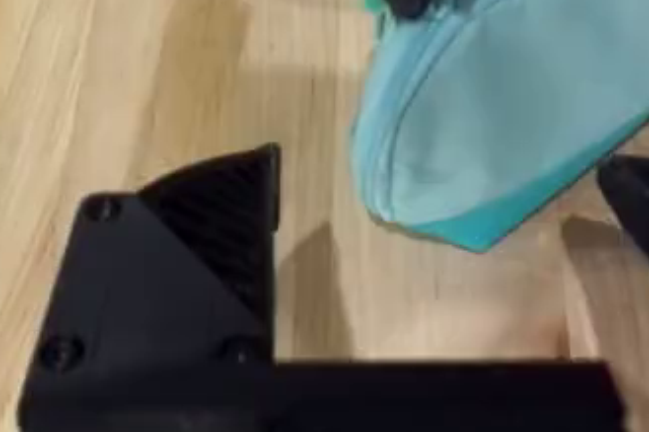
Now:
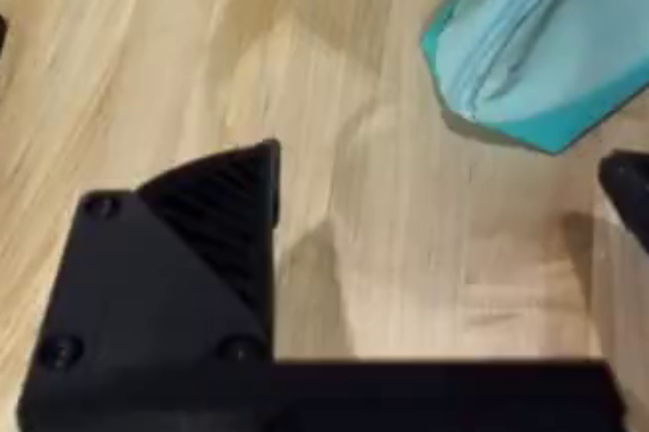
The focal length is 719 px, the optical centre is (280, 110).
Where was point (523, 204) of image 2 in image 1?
[495, 315]
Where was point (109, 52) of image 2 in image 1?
[49, 182]
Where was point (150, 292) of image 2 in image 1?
on the gripper
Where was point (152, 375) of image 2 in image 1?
on the gripper
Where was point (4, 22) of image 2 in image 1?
out of view
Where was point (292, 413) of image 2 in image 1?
on the gripper
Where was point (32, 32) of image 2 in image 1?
out of view
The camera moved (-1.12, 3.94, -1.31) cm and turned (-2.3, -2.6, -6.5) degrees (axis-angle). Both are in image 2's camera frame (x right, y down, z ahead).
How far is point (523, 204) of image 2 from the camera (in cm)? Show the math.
In image 1: (495, 315)
Lens distortion: small
Corrected for the turn = (495, 315) rotated by (2.3, 2.6, 6.5) degrees = (505, 312)
Shift in y = 312 - 204 = 108 px
Pixels from centre = 312 - 110 = 202 px
Depth = (focal length × move down - pixels from centre × move ahead) / shift = (719 × 3.94 - 202 × (-1.31)) / 108 = (2832.86 - (-264.62)) / 108 = 3097.48 / 108 = 28.7 cm
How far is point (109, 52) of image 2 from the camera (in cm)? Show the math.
In image 1: (49, 182)
Lens distortion: small
Corrected for the turn = (49, 182) rotated by (2.3, 2.6, 6.5) degrees = (80, 128)
Shift in y = 128 - 52 = 76 px
Pixels from centre = 128 - 110 = 18 px
Depth = (focal length × move down - pixels from centre × move ahead) / shift = (719 × 3.94 - 18 × (-1.31)) / 76 = (2832.86 - (-23.58)) / 76 = 2856.44 / 76 = 37.6 cm
